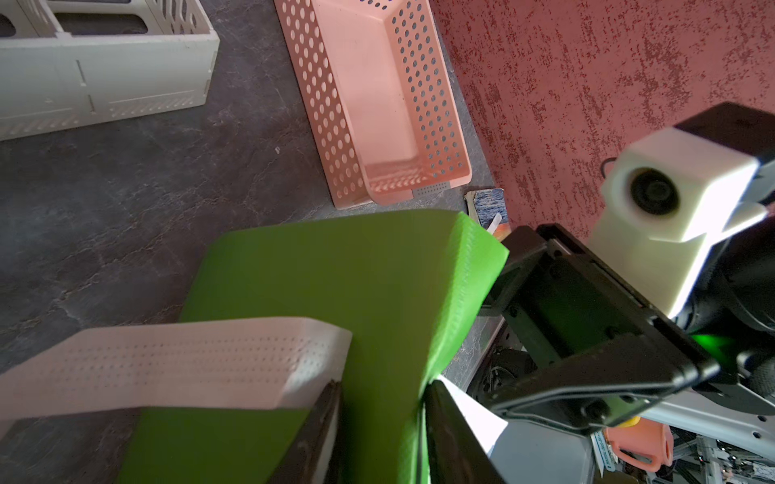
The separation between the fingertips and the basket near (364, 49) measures 45 centimetres.
